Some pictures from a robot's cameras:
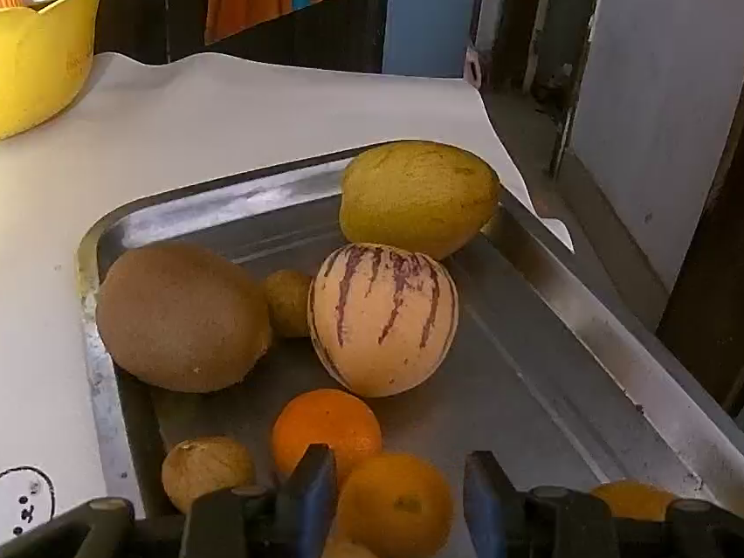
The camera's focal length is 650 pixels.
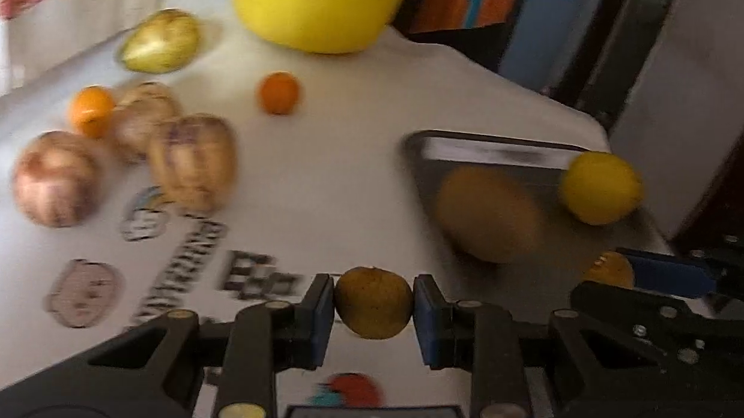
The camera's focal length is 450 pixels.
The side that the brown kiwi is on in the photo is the right.
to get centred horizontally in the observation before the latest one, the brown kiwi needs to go right.
